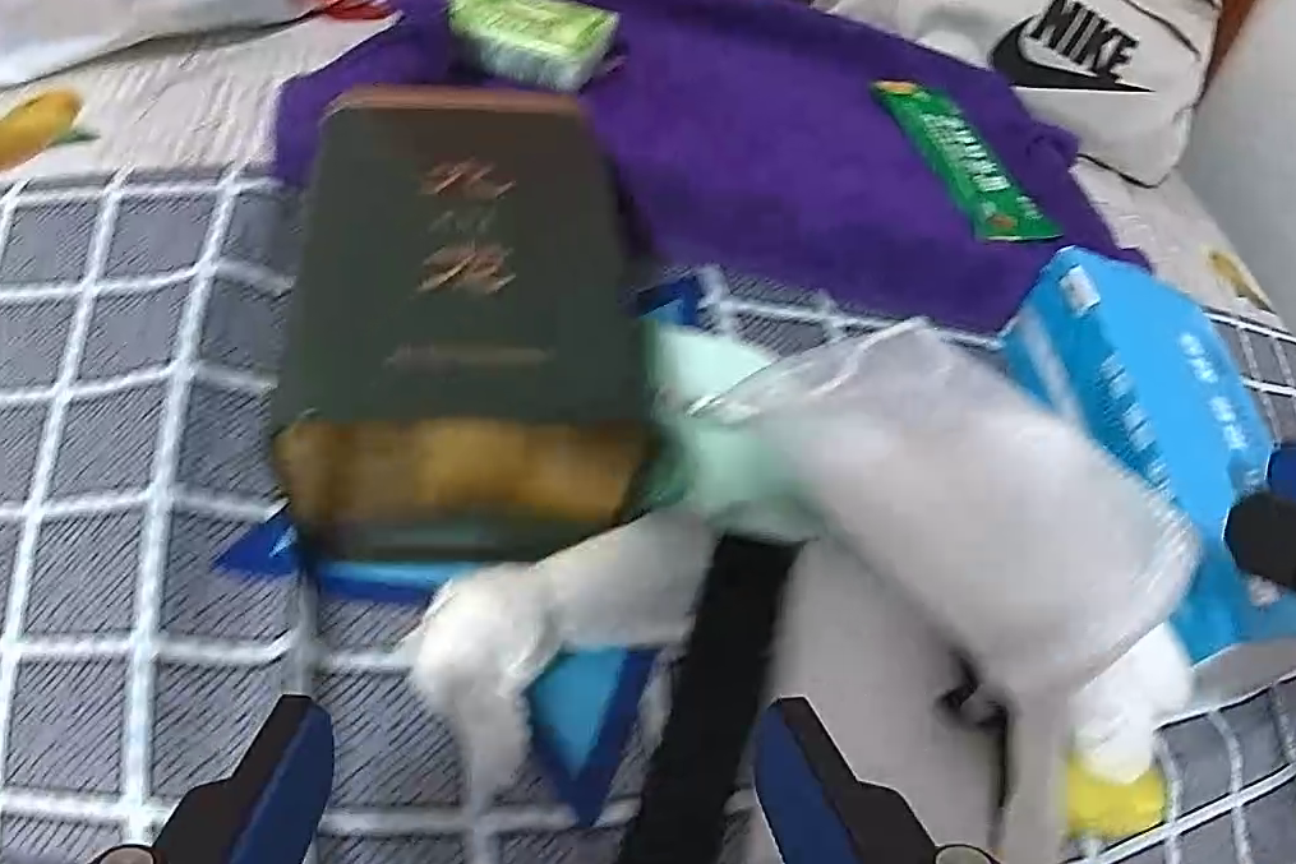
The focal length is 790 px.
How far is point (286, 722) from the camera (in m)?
0.11
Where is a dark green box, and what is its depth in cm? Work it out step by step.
Location: (457, 313)
Edge pixels: (285, 330), (646, 322)
Span in the image = √((646 - 285)² + (330 - 322)²) = 361 px
True span ≈ 7.7 cm
Distance from the camera = focal length · true span / span in the image = 790 · 7.7 / 361 = 16.9 cm
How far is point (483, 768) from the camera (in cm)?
17.0
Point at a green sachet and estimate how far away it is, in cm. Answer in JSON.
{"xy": [968, 162], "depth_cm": 33.1}
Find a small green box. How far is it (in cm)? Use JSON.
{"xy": [530, 28], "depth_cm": 29.2}
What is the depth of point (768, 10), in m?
0.35
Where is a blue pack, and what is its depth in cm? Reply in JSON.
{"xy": [1157, 415], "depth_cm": 19.1}
